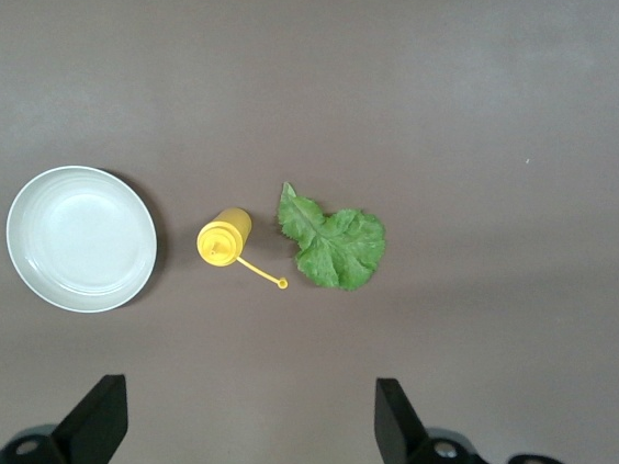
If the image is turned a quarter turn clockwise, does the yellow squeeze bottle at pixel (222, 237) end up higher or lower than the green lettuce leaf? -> Higher.
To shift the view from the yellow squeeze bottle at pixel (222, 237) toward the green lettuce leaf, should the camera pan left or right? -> Right.
